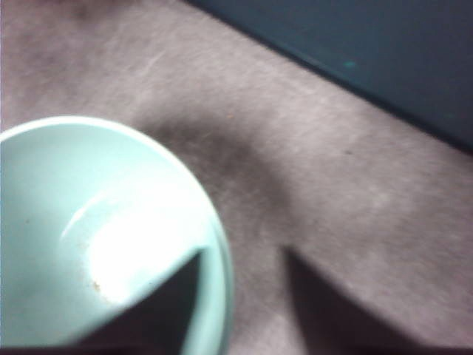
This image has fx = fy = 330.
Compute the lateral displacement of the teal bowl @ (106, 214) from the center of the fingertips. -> left 0.066 m
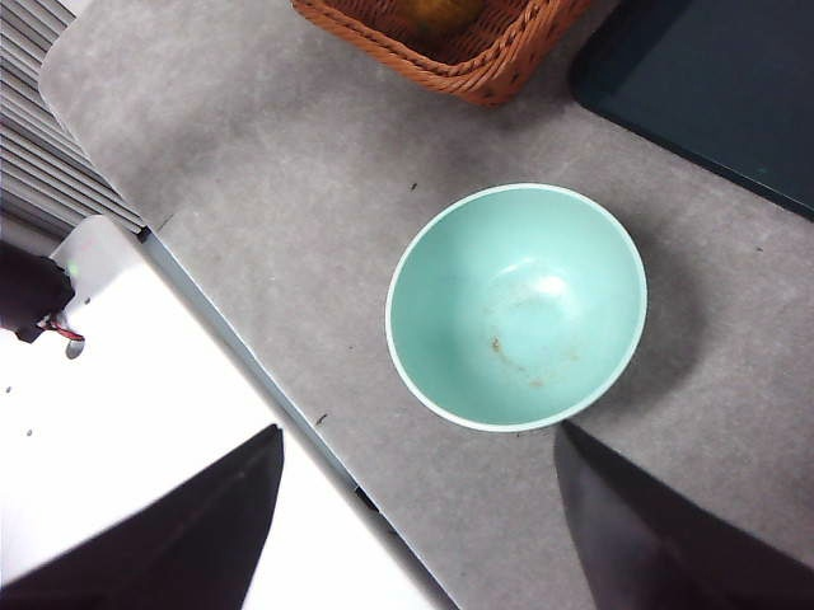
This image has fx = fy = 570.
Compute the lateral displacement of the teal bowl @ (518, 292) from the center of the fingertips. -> right 0.055 m
